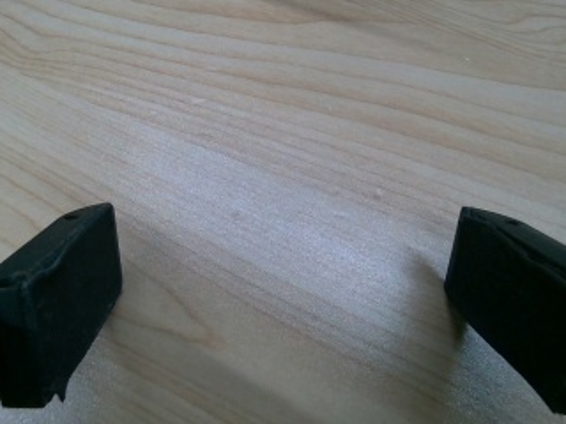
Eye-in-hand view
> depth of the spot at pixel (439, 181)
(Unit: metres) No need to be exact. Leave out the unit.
0.12
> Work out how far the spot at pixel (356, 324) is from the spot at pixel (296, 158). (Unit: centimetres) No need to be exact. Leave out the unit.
5
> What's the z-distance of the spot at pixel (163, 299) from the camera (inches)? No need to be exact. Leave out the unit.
4
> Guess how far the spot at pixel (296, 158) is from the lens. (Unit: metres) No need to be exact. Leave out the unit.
0.12
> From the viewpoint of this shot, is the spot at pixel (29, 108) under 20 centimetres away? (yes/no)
yes
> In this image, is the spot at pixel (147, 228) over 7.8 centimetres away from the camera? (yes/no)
yes
